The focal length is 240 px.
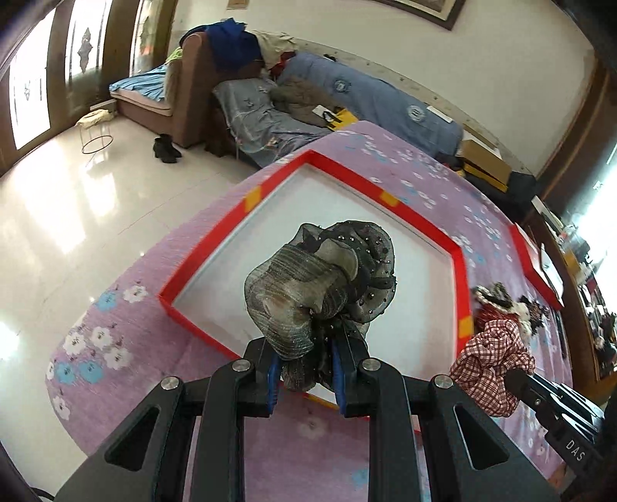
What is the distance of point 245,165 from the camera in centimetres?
157.7

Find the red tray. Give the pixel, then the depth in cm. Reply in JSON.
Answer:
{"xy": [457, 270], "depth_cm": 28.1}

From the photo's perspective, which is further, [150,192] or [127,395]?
[150,192]

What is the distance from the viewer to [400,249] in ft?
0.902

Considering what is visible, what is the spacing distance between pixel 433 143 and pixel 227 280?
65.31 inches

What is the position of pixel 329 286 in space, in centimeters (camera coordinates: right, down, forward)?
(0.8, 1.1, 8.7)

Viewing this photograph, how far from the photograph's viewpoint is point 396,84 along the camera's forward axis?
1379 millimetres

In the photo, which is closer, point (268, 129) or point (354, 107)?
point (268, 129)

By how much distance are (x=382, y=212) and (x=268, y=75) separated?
6.246 feet

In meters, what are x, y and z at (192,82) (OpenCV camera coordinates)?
(-0.740, -1.135, 1.086)

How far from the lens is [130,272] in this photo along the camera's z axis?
0.157 meters

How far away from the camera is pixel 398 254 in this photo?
0.267 meters

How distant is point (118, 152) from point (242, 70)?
1185 mm

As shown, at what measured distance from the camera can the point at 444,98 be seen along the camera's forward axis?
4.160 ft

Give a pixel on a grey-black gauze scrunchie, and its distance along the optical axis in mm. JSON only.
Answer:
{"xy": [320, 286], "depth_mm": 86}

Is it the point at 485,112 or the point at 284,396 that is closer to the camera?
the point at 284,396

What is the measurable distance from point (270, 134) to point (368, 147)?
3.128ft

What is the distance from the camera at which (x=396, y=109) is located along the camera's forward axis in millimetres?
1318

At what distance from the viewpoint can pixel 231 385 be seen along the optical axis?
65 millimetres
